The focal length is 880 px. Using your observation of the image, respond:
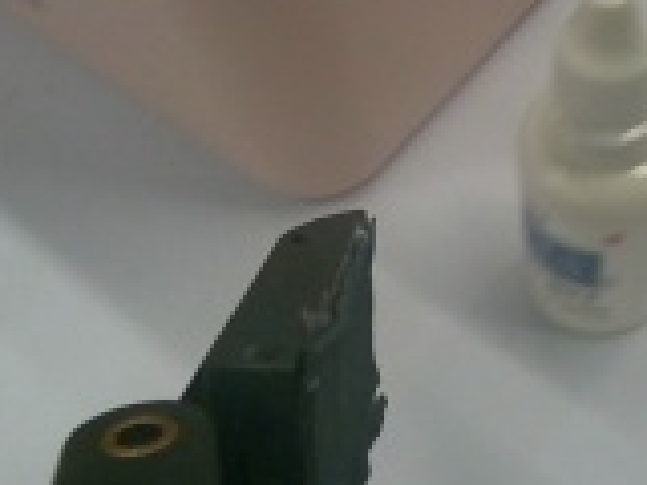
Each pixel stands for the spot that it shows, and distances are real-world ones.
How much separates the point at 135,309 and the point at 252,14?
3.17 inches

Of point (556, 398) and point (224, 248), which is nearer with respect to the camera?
point (556, 398)

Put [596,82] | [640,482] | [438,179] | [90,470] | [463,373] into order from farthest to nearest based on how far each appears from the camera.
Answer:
[438,179]
[463,373]
[640,482]
[596,82]
[90,470]

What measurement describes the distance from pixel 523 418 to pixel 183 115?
0.105 metres

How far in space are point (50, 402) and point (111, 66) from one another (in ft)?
0.263

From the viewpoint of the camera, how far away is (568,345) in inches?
7.05

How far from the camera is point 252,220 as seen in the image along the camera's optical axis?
0.703 ft

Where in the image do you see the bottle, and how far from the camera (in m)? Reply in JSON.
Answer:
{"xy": [604, 179], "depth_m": 0.136}

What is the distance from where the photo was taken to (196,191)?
0.731 feet

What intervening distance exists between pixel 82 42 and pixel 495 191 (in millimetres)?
106

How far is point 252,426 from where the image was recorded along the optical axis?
0.073m

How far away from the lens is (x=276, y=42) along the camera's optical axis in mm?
166

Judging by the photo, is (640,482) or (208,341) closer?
(640,482)

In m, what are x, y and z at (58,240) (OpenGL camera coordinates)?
(-0.062, 0.001, -0.225)

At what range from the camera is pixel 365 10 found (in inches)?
6.76

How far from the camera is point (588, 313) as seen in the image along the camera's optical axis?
0.169 m

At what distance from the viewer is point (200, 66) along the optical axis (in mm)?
176

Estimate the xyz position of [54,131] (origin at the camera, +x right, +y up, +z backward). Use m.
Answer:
(-0.068, 0.029, -0.243)
